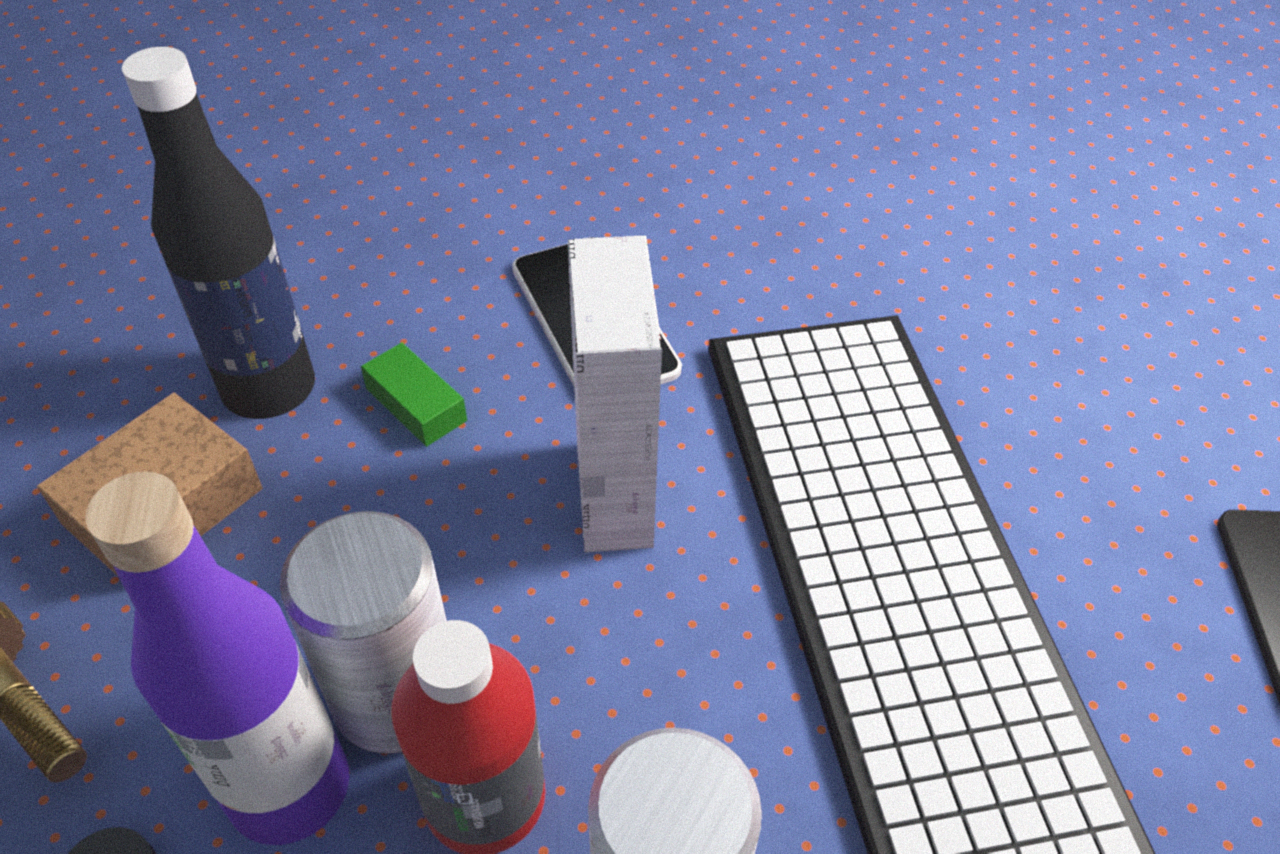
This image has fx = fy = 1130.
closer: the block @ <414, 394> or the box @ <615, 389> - the box
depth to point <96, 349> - 29 inches
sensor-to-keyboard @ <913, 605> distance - 24 inches
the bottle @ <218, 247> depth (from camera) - 24 inches
